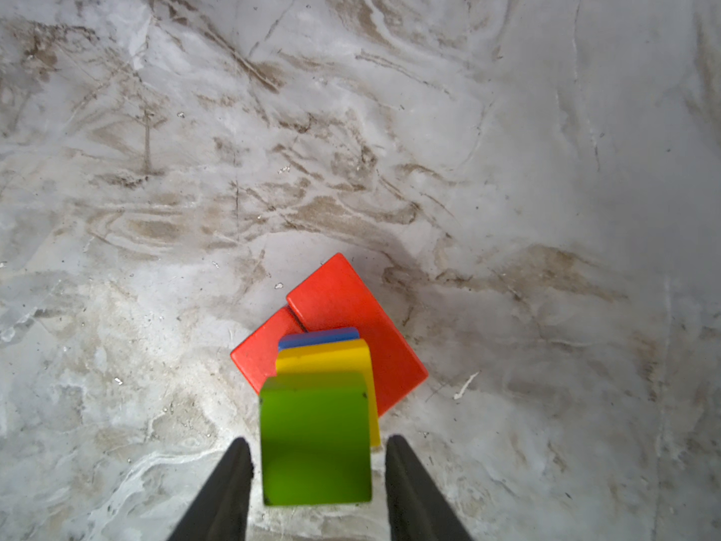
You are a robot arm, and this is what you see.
If objects were handed over in order from the top of the image to the bottom, which of the green block @ <314, 433> or the tower @ <345, 303> would be handed over first?
Answer:
The tower
Does the tower @ <345, 303> miss out on being the more distant of it and the green block @ <314, 433> from the lens?
Answer:
No
